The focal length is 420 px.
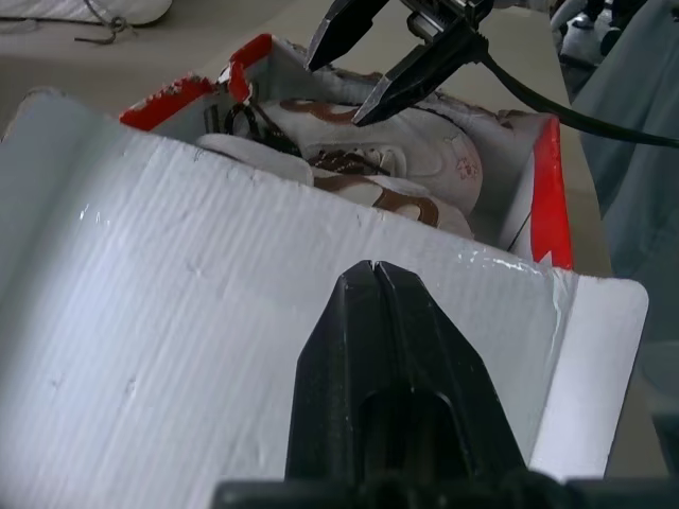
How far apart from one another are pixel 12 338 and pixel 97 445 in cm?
4.5

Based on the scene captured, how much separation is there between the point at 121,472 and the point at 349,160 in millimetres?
173

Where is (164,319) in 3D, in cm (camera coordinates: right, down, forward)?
(-5.4, 2.0, 12.9)

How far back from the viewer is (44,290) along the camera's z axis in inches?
5.19

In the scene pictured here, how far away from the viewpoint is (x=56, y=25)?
405 millimetres

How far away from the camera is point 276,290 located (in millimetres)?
132

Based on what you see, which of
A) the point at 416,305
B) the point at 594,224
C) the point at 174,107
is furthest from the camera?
the point at 594,224

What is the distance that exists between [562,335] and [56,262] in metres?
0.161

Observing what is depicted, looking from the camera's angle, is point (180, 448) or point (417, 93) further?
point (417, 93)

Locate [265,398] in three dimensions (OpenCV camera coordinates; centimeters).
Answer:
(-2.1, 4.0, 11.8)

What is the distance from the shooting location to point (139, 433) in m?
0.113

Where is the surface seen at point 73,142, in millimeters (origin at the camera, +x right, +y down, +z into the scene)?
(-95, -41, 148)

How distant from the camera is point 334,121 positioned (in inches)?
9.36

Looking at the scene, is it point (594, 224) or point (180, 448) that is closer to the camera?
point (180, 448)

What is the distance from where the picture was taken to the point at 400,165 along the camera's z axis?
233mm

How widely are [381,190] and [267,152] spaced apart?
0.186ft

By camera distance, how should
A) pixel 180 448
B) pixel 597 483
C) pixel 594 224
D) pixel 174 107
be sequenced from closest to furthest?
pixel 597 483 < pixel 180 448 < pixel 174 107 < pixel 594 224

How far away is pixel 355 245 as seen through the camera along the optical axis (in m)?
0.135

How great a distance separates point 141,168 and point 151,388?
2.94 inches

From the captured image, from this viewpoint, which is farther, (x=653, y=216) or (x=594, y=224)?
(x=653, y=216)

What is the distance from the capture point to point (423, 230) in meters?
0.136

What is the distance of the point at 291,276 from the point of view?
0.133m

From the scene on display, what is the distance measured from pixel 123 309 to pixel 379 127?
0.554ft
